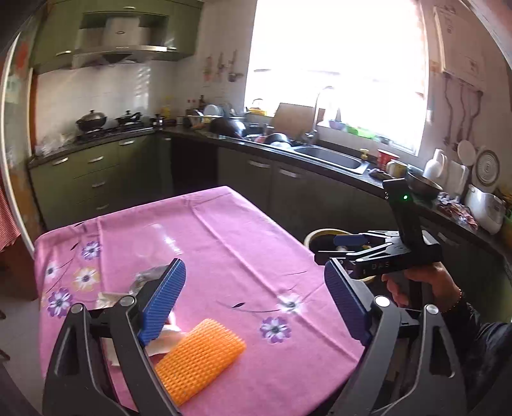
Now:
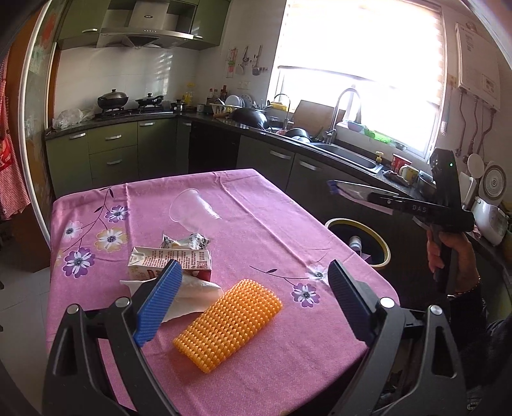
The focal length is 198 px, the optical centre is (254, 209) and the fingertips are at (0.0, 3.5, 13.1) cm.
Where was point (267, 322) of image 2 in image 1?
[229, 363]
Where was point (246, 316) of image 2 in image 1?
[206, 360]
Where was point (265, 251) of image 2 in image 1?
[232, 283]
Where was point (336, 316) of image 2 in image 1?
[307, 352]
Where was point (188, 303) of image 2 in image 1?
[153, 344]
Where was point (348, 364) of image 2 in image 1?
[320, 400]
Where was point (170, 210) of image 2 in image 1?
[139, 244]
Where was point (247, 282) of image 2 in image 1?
[208, 323]
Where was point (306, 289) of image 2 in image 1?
[275, 322]
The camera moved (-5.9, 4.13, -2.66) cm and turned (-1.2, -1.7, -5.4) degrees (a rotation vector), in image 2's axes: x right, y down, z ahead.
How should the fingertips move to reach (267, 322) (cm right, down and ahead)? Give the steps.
Match in image 1: (229, 363)
Lens distortion: too large to triangulate
Depth ≈ 21.7 cm
Right of the camera ≈ 1.6 cm
Down from the camera ≈ 14.1 cm
From the fingertips = (right, down, depth) − fingertips = (1.6, 14.1, 21.7) − (0.0, 3.5, 13.1) = (1.6, 10.6, 8.6) cm
Would closing now pinch that exact spot? no
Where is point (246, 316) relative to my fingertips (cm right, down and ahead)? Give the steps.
Match in image 1: (206, 360)
Lens distortion: too large to triangulate
Depth ≈ 21.0 cm
Right of the camera ≈ -1.0 cm
Down from the camera ≈ 12.8 cm
From the fingertips = (right, down, depth) − fingertips = (-1.0, 12.8, 21.0) − (0.0, 3.5, 13.1) = (-1.0, 9.3, 7.9) cm
Would closing now pinch that exact spot? no
